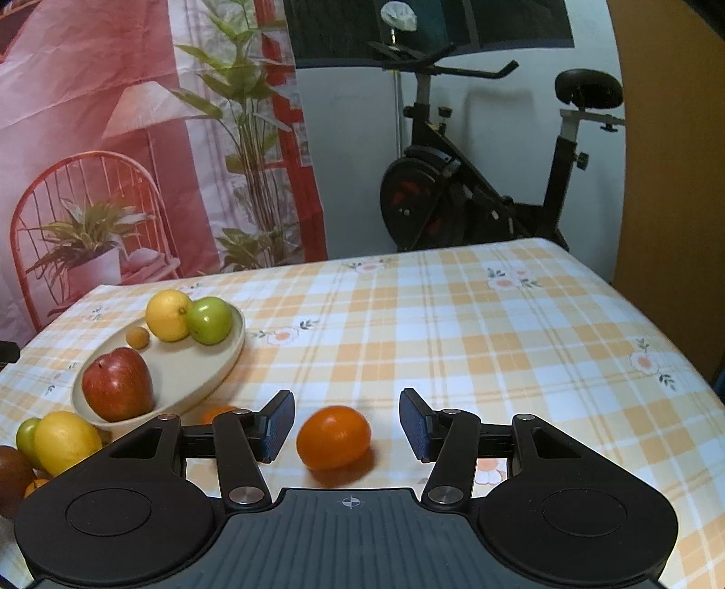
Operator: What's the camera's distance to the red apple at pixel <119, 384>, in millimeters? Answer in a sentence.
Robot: In camera coordinates, the red apple at pixel <119, 384> has a depth of 202mm.
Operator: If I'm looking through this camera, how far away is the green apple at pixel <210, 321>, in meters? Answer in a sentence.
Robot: Measured from the camera, the green apple at pixel <210, 321> is 0.301m away.
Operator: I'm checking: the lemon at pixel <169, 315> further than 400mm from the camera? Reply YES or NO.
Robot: NO.
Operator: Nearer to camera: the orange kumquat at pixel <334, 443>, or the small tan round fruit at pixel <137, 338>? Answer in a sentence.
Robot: Between the orange kumquat at pixel <334, 443> and the small tan round fruit at pixel <137, 338>, the one that comes first in depth is the orange kumquat.
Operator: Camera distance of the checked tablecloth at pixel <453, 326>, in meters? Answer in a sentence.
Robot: Seen from the camera, the checked tablecloth at pixel <453, 326> lies at a depth of 0.288m.
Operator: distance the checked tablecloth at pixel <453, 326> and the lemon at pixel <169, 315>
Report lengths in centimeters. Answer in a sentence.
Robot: The straight-line distance between the checked tablecloth at pixel <453, 326> and the lemon at pixel <169, 315> is 27.4cm.
